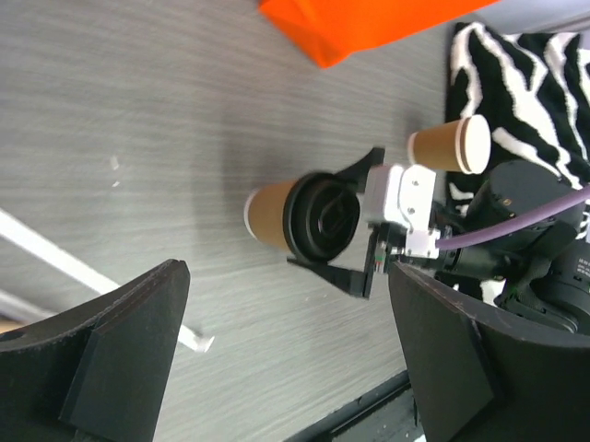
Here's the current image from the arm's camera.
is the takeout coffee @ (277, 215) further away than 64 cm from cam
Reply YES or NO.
NO

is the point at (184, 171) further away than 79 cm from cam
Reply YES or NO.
NO

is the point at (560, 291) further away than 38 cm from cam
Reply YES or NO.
NO

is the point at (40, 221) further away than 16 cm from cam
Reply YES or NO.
YES

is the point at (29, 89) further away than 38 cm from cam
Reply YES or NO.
NO

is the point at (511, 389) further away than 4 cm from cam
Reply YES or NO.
YES

